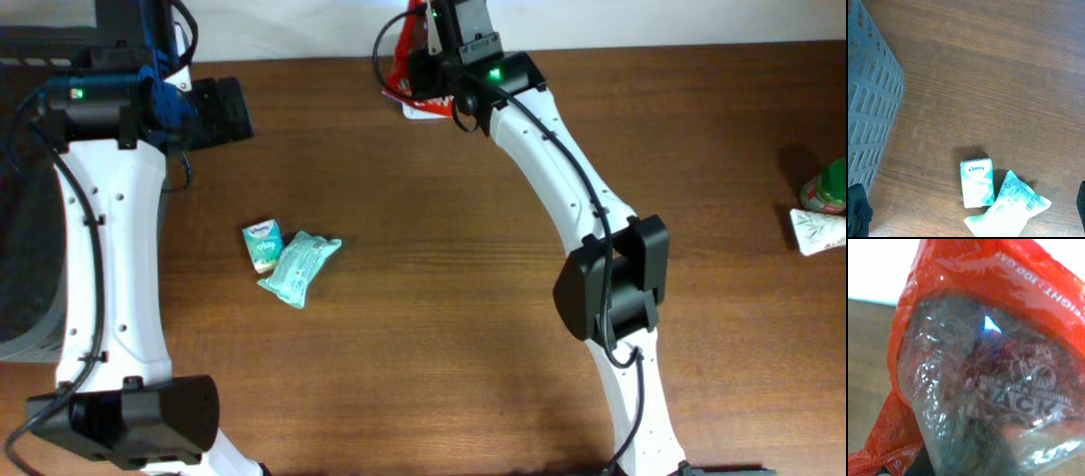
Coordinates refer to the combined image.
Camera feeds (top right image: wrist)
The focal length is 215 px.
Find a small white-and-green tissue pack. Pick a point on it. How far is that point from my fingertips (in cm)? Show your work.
Where the fingertips would meet: pixel (971, 194), depth ~ 9.5 cm
Small white-and-green tissue pack: pixel (977, 183), depth ~ 34.9 cm
Forward = object depth - fingertip depth = 34.9 - 9.5 = 25.4 cm
Right of the fingertips ~ 0.9 cm
Down from the fingertips ~ 7.2 cm
Total distance = sqrt(forward**2 + right**2 + down**2) = sqrt(25.4**2 + 0.9**2 + 7.2**2) = 26.4 cm
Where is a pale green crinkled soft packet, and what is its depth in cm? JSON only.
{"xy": [1009, 207], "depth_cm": 35.1}
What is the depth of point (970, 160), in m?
0.36
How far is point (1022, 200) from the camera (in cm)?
34.2
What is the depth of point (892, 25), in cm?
41.3
